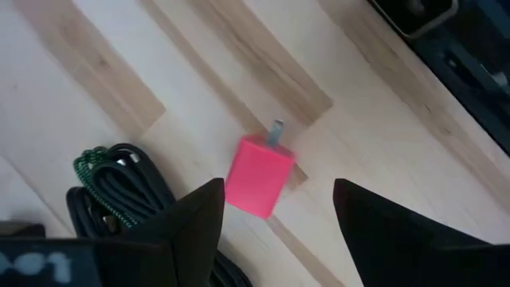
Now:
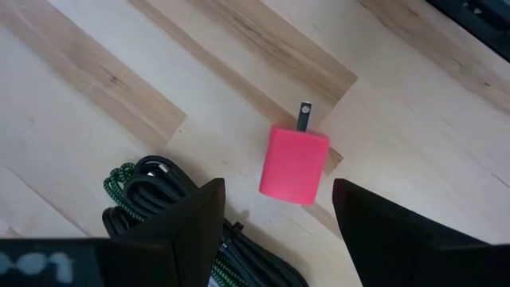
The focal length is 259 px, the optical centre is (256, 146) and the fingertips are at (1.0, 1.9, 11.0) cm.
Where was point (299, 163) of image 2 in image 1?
[261, 176]
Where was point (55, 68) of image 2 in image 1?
[45, 39]
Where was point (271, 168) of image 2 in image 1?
[235, 178]
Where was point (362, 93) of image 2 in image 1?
[335, 120]
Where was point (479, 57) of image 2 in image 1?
[445, 106]
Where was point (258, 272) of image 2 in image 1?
[213, 278]
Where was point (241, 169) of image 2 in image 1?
[211, 171]
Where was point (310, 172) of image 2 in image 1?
[272, 187]
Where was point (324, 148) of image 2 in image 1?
[289, 166]
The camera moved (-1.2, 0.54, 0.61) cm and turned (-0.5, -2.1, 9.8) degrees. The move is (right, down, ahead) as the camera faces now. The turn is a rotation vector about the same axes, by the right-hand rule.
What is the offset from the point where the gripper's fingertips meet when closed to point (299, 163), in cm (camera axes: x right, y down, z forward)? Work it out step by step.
In image 1: (261, 176)
Lens distortion: small
Corrected for the turn = (261, 176) rotated by (0.5, 2.1, -9.8) degrees = (275, 172)
Parallax in x = 275 - 299 = -24 px
Pixels from centre = 275 - 256 = 19 px
Depth = (focal length × move right - pixels from centre × move ahead) / parallax = (259 × (-1.2) - 19 × 0.61) / (-24) = (-310.8 - 11.59) / (-24) = -322.39 / (-24) = 13.4 cm
Right of the camera = (x - centre x) × depth / focal length = (299 - 256) × 13.4 / 259 = 2.2 cm
Down from the camera = (y - centre y) × depth / focal length = (163 - 146) × 13.4 / 259 = 0.9 cm
Offset = (right, down, depth) - fingertips = (2.2, 0.9, 13.4) - (1.0, 1.9, 11.0) = (1.2, -1.0, 2.4) cm
Would closing now pinch that exact spot? no
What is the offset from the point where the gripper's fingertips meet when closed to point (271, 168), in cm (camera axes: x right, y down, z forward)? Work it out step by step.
In image 1: (235, 178)
Lens distortion: small
Corrected for the turn = (235, 178) rotated by (0.5, 2.1, -9.8) degrees = (250, 178)
Parallax in x = 250 - 271 = -21 px
Pixels from centre = 250 - 256 = -6 px
Depth = (focal length × move right - pixels from centre × move ahead) / parallax = (259 × (-1.2) - (-6) × 0.61) / (-21) = (-310.8 - (-3.66)) / (-21) = -307.14 / (-21) = 14.6 cm
Right of the camera = (x - centre x) × depth / focal length = (271 - 256) × 14.6 / 259 = 0.8 cm
Down from the camera = (y - centre y) × depth / focal length = (168 - 146) × 14.6 / 259 = 1.2 cm
Offset = (right, down, depth) - fingertips = (0.8, 1.2, 14.6) - (1.0, 1.9, 11.0) = (-0.2, -0.7, 3.6) cm
Would closing now pinch that exact spot? no
